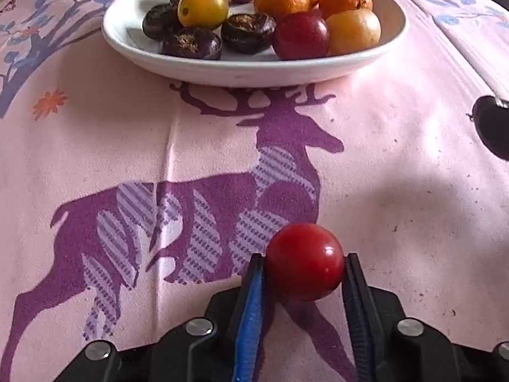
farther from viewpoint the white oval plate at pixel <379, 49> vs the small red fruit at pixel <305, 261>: The white oval plate
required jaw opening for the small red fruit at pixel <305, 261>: 2.7 centimeters
